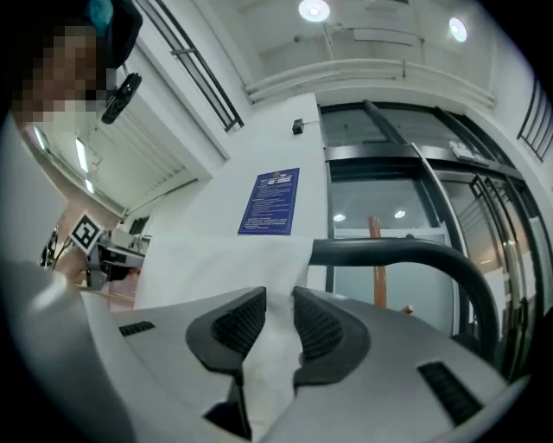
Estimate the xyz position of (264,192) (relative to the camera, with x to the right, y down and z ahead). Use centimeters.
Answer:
(-9.6, -19.0, 76.7)

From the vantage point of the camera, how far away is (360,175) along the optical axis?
1.060 meters

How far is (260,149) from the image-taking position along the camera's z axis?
1.105 m

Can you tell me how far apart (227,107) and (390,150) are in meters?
2.218

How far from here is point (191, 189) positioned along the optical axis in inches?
50.93

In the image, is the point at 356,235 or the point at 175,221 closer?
the point at 356,235

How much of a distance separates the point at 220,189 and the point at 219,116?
132.1 cm

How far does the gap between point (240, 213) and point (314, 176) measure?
0.479 metres

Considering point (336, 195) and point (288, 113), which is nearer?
point (336, 195)

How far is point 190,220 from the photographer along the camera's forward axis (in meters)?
0.972

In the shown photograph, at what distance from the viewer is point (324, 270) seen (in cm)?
46.6

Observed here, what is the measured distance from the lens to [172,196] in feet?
4.881

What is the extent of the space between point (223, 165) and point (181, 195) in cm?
65.3

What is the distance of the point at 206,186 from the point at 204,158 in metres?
0.272

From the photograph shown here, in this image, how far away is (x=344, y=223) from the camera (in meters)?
0.907

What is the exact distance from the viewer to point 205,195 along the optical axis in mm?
1071

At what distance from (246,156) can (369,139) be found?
1.610 meters

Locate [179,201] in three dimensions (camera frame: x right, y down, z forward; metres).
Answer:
(-1.185, -0.270, 1.291)

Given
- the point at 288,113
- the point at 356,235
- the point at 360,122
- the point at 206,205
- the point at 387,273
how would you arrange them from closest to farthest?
the point at 387,273 → the point at 356,235 → the point at 206,205 → the point at 288,113 → the point at 360,122

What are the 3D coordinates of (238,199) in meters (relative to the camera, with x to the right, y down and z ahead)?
(-0.285, -0.166, 0.839)

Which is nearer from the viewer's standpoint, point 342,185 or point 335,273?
point 335,273

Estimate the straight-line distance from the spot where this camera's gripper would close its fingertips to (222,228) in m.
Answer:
0.739

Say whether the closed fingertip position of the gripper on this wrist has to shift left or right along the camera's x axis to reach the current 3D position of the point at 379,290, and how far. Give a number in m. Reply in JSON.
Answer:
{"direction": "right", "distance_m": 0.262}

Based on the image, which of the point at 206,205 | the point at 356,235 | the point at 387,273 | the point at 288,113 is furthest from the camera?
the point at 288,113

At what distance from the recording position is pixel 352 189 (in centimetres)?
102.8

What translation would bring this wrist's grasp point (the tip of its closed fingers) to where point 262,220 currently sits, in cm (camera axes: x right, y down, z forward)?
(-8.9, -7.4, 56.1)

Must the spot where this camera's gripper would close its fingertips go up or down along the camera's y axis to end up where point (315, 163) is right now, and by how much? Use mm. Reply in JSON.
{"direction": "up", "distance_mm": 432}
